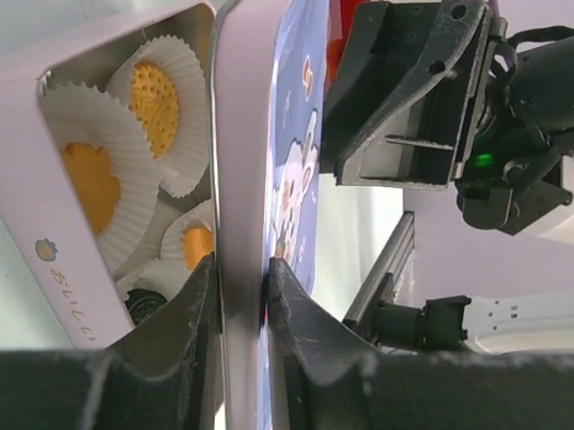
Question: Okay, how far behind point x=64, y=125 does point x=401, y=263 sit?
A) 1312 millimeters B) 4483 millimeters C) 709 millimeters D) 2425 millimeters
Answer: C) 709 millimeters

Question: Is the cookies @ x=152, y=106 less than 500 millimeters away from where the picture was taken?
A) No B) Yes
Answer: B) Yes

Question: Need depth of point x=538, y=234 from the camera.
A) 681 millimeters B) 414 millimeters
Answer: B) 414 millimeters

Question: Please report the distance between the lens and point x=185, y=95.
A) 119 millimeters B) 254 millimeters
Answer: B) 254 millimeters

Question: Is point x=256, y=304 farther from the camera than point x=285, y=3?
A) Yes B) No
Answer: A) Yes

